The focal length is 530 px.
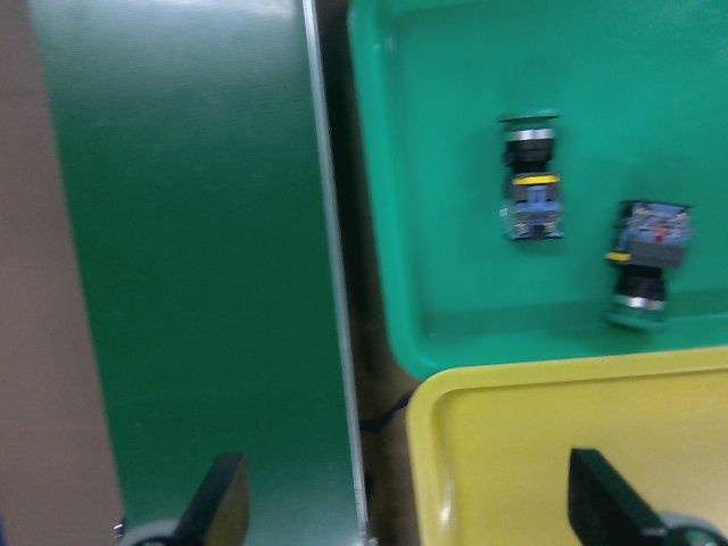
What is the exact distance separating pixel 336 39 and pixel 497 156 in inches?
4.99

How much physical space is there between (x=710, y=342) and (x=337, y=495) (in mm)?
246

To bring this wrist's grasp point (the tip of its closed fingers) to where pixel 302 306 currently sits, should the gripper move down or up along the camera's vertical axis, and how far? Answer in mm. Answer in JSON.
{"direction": "up", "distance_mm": 39}

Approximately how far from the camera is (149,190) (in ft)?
0.941

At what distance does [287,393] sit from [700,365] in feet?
0.821

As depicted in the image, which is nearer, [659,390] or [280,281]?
[280,281]

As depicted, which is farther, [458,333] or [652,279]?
[458,333]

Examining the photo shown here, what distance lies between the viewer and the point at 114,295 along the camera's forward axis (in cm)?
29.8

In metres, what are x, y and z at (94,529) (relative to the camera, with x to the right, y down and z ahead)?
(-0.215, 0.203, 0.408)

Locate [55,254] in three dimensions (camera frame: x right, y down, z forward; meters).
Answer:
(-0.225, -0.011, 0.373)

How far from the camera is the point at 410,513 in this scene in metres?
0.387

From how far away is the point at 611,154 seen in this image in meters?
0.330

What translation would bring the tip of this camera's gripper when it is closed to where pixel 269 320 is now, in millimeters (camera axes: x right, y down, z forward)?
(-68, -32, 135)

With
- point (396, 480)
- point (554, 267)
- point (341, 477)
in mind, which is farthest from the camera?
point (396, 480)

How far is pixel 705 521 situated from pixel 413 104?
35.3 cm

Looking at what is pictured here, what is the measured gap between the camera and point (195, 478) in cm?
31.5

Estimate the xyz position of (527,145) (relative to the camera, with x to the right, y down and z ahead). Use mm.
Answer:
(90, -72, 303)

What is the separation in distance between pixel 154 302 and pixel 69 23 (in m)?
0.154

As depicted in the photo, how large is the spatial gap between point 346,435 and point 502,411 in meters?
0.122

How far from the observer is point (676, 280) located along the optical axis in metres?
0.342

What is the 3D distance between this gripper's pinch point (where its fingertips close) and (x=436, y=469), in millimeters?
211

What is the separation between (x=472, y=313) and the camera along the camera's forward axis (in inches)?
14.01

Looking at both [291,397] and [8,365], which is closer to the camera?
[291,397]

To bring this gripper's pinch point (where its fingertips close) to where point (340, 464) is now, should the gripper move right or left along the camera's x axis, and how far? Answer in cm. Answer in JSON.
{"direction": "left", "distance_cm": 2.8}

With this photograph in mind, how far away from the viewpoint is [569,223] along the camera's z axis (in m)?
0.341

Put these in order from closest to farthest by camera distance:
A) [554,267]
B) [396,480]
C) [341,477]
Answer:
[341,477] < [554,267] < [396,480]

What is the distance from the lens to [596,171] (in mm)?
333
